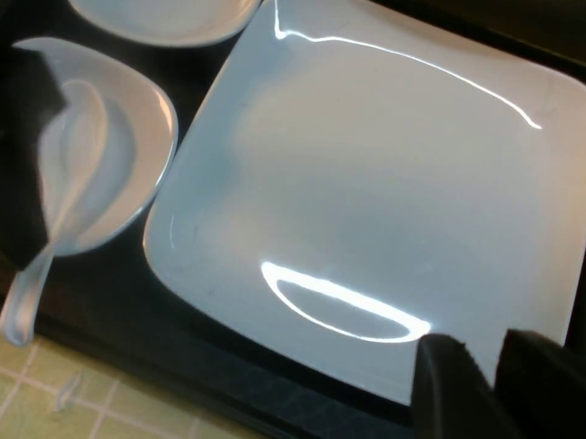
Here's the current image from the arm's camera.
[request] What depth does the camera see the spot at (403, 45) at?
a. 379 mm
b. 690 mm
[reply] a. 379 mm
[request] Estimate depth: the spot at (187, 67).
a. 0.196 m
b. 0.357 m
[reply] b. 0.357 m
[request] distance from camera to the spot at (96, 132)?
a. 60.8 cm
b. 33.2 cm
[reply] b. 33.2 cm
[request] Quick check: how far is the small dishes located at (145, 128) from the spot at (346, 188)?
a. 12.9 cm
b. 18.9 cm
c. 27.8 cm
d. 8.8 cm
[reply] a. 12.9 cm
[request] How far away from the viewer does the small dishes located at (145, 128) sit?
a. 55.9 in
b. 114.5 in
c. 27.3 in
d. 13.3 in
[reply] d. 13.3 in
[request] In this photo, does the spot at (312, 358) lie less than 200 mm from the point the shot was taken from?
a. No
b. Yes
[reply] a. No
